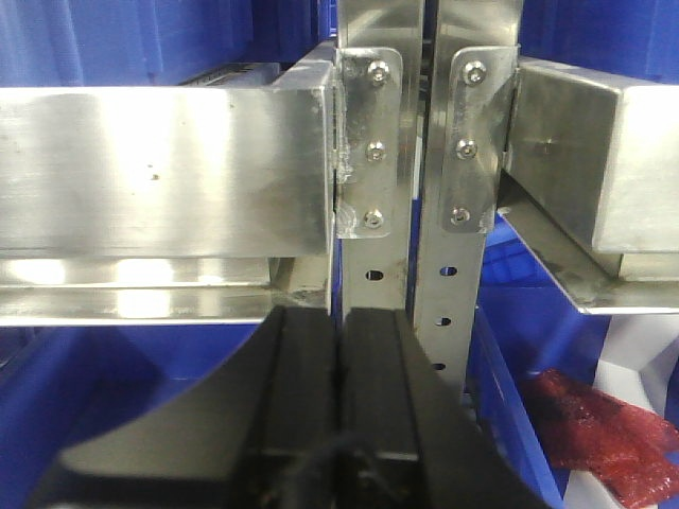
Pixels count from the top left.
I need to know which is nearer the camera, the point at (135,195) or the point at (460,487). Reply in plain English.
That's the point at (460,487).
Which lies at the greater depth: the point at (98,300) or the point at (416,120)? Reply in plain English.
It would be the point at (416,120).
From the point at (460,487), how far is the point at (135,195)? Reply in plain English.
I get 188 millimetres.
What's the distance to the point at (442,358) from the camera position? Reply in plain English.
I'd say 423 millimetres.
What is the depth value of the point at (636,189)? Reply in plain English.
I'd estimate 220 millimetres.
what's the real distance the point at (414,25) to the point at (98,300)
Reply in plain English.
Best guess: 220 millimetres.
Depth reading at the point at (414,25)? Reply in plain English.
295 millimetres or so.
